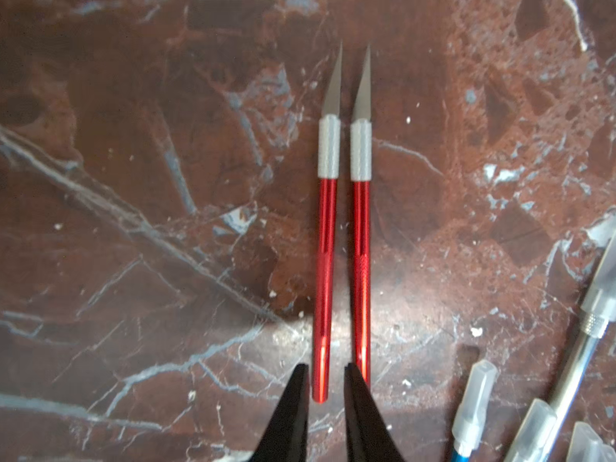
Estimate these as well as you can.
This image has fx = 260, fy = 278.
depth check: point (575, 26) vs point (532, 420), which is farther
[a] point (575, 26)
[b] point (532, 420)
b
So how far is point (574, 57) from point (409, 270)?
[a] 0.054 m
[b] 0.106 m
[c] 0.027 m
[d] 0.210 m
b
depth of point (409, 270)
[a] 0.216 m
[b] 0.114 m
[c] 0.777 m
[d] 0.410 m
b
For this image, determine the depth of point (539, 53).
[a] 0.046 m
[b] 0.098 m
b
What's the length of the vector from point (38, 315) to point (591, 96)?
[a] 0.243 m
[b] 0.411 m
[c] 0.144 m
a
